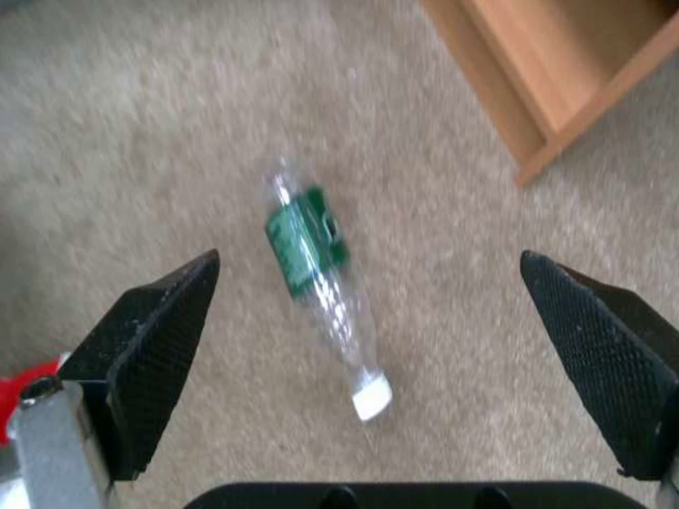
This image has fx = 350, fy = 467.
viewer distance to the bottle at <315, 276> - 10.7 inches
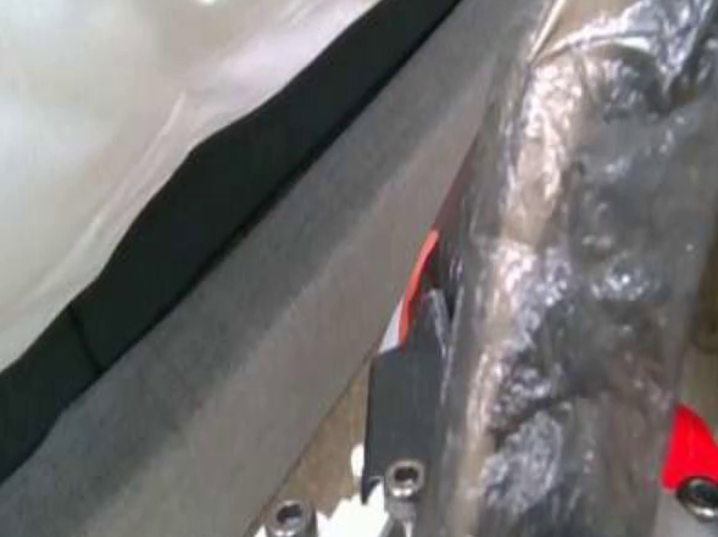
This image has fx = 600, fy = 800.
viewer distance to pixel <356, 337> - 19.8 inches
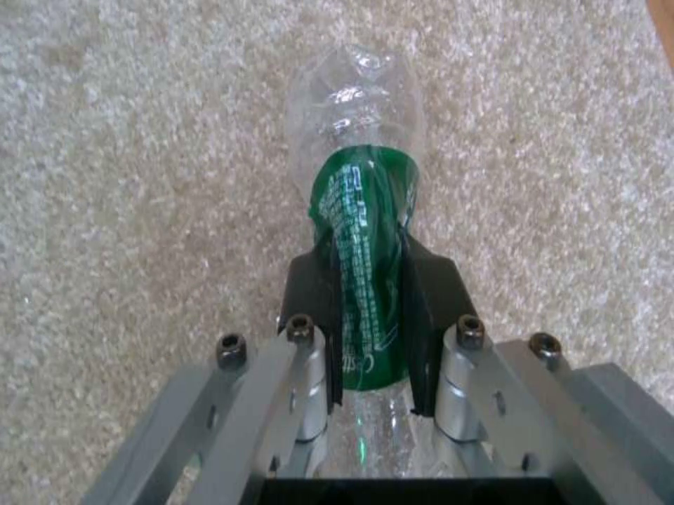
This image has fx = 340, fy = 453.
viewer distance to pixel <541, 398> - 2.5 inches
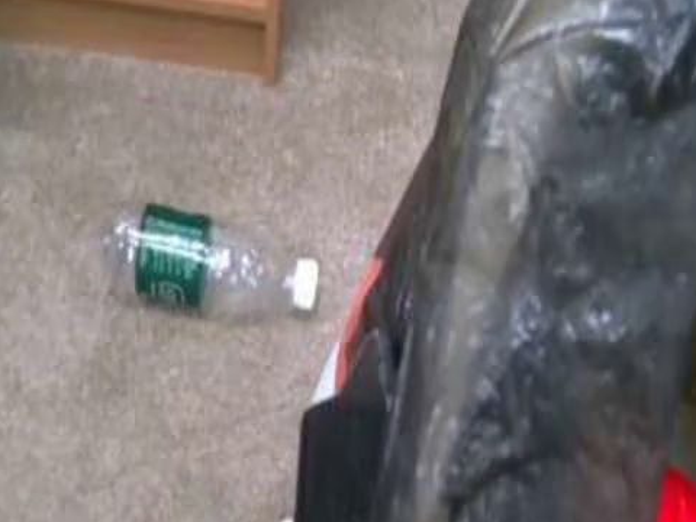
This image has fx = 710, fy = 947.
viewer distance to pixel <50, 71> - 28.6 inches
